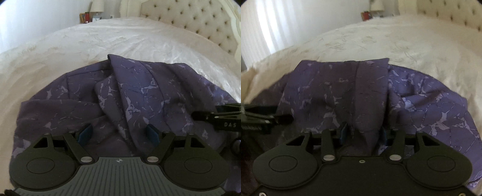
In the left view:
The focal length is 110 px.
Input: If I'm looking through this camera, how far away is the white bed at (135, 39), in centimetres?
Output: 50.1 cm
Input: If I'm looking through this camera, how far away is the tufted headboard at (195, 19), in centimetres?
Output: 76.6 cm
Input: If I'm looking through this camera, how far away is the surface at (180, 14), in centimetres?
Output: 82.6 cm
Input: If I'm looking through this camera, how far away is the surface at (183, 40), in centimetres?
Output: 66.9 cm
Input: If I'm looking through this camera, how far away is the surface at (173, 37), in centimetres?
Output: 67.9 cm
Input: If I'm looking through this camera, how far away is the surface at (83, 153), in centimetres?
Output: 6.8 cm
